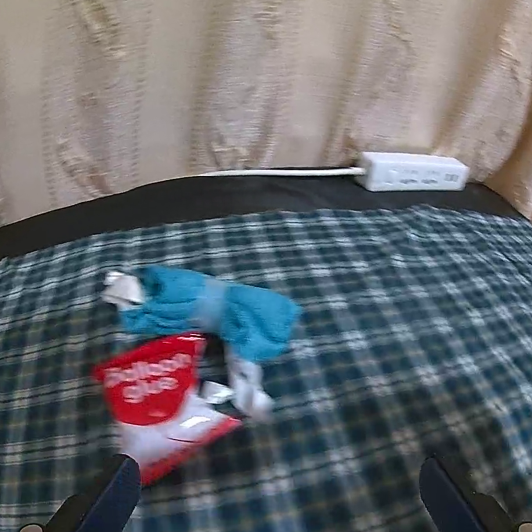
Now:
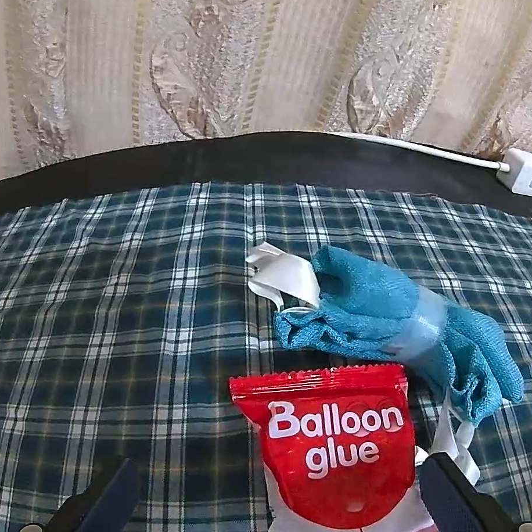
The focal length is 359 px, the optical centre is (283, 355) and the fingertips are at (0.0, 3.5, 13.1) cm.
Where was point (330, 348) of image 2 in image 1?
[162, 330]
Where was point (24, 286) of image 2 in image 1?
out of view
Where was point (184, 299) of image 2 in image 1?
[82, 316]
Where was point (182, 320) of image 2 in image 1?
[80, 330]
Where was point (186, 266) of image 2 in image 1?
[84, 295]
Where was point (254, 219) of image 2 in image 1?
[131, 256]
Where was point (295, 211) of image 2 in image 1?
[162, 245]
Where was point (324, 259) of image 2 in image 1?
[148, 273]
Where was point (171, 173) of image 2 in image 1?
[79, 228]
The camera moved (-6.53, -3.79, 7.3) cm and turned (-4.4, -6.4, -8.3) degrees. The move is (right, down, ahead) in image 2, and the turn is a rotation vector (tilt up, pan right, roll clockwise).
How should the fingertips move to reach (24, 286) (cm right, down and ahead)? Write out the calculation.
Same point in image 1: out of view, so can't triangulate
Estimated depth ≈ 17.2 cm
Right of the camera ≈ -15.6 cm
Down from the camera ≈ -4.2 cm
Offset = (right, down, depth) - fingertips = (-15.6, -4.2, 17.2) - (0.0, 3.5, 13.1) = (-15.6, -7.7, 4.1) cm
Is that point where the fingertips would close? no
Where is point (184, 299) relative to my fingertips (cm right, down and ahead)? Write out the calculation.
Same point in image 1: (82, 316)
Lens distortion: too large to triangulate
Estimated depth ≈ 17.0 cm
Right of the camera = (x - centre x) · depth / focal length = (184 - 283) · 17.0 / 359 = -4.7 cm
Down from the camera = (y - centre y) · depth / focal length = (299 - 355) · 17.0 / 359 = -2.7 cm
Offset = (right, down, depth) - fingertips = (-4.7, -2.7, 17.0) - (0.0, 3.5, 13.1) = (-4.7, -6.2, 3.9) cm
Is that point where the fingertips would close? no
